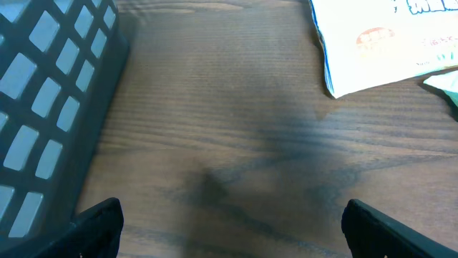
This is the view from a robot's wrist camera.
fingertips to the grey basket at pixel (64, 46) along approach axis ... 4in
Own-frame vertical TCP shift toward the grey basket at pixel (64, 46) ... up
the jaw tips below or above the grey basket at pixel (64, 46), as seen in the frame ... below
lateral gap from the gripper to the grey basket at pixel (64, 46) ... 5in to the left
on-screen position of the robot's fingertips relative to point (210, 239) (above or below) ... above
